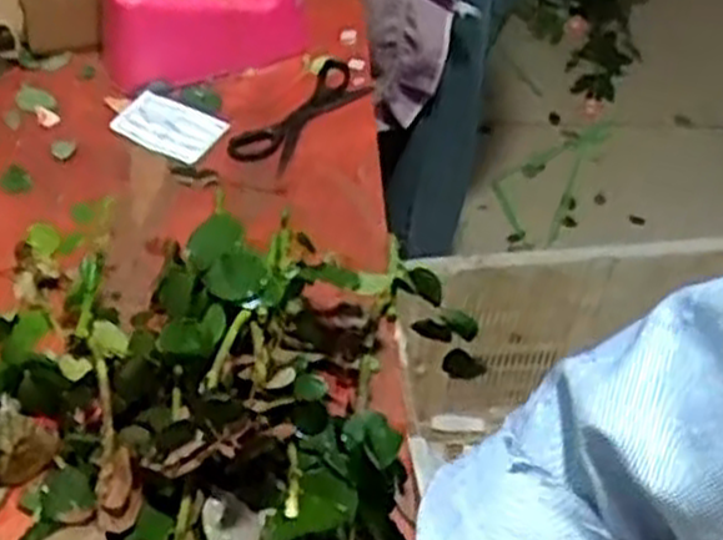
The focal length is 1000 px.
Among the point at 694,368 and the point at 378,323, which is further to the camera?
the point at 378,323

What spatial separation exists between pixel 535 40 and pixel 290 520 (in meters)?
2.30

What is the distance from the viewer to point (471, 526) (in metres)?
0.32

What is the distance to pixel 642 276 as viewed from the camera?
1601 mm

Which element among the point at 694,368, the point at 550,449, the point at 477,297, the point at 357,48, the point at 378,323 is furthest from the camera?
the point at 477,297

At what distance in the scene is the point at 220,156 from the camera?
939 mm

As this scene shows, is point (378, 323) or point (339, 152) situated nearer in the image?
point (378, 323)

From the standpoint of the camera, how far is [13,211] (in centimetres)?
84.8

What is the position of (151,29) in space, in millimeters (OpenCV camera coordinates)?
(-199, -229, 936)

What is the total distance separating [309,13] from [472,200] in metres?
1.23

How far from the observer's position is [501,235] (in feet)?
7.22

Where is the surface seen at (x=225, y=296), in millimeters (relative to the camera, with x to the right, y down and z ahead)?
(-90, 17, 657)

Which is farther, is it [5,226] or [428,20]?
[428,20]

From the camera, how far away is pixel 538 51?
2.65 m

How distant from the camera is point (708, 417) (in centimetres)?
27.1

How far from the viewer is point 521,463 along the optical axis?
32.3cm

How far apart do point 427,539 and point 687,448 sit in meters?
0.10

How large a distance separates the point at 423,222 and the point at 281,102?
649 mm

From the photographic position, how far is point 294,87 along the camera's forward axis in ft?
3.27

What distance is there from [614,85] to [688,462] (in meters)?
2.48

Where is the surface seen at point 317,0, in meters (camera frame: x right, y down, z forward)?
(-0.049, -0.304, 1.122)

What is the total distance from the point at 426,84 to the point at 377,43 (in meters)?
0.09

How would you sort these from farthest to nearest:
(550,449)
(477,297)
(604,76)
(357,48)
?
1. (604,76)
2. (477,297)
3. (357,48)
4. (550,449)
